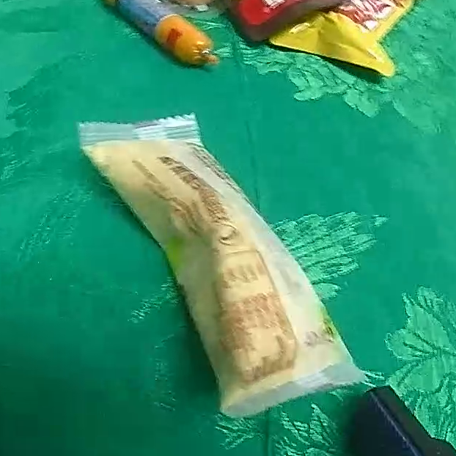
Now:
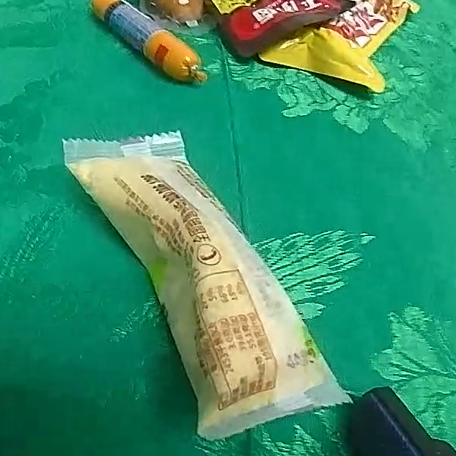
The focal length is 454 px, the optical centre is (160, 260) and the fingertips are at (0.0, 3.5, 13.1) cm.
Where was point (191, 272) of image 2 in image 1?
[211, 252]
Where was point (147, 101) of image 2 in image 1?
[160, 84]
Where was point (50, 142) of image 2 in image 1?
[64, 126]
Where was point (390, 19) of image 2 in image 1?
[398, 4]
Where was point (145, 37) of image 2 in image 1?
[156, 20]
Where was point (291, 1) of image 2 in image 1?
out of view
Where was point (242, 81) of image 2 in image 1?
[253, 64]
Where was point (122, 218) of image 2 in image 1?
[138, 200]
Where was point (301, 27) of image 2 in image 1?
[311, 11]
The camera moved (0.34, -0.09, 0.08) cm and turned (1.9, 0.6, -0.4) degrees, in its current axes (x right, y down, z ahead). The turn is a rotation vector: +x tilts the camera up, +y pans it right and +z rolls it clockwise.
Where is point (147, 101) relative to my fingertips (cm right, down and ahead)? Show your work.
Same point in image 1: (160, 84)
Lens distortion: too large to triangulate
Estimated depth ~ 18.6 cm
Right of the camera ~ -0.5 cm
Down from the camera ~ -6.8 cm
From the fingertips = (right, down, depth) - fingertips = (-0.5, -6.8, 18.6) - (0.0, 3.5, 13.1) = (-0.5, -10.3, 5.5) cm
Is that point where the fingertips would close? no
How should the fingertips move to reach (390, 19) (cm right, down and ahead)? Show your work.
Same point in image 1: (398, 4)
Lens distortion: too large to triangulate
Estimated depth ~ 22.4 cm
Right of the camera ~ 14.2 cm
Down from the camera ~ -14.9 cm
From the fingertips = (right, down, depth) - fingertips = (14.2, -14.9, 22.4) - (0.0, 3.5, 13.1) = (14.2, -18.4, 9.3) cm
Is that point where the fingertips would close? no
